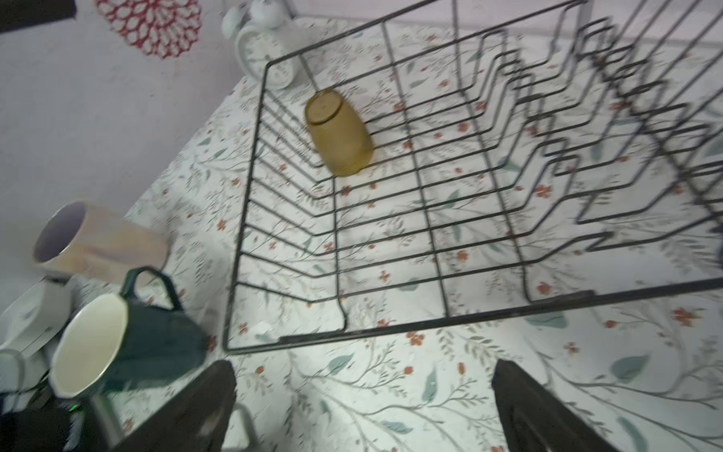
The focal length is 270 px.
What depth does the camera see pixel (394, 369) at? Reply in plain English.
Close to 27.0 centimeters.

camera to pixel (381, 252) longer than camera to pixel (526, 325)?
yes

Is pixel (567, 75) less than 10 centimeters away from where the picture was taken?
no

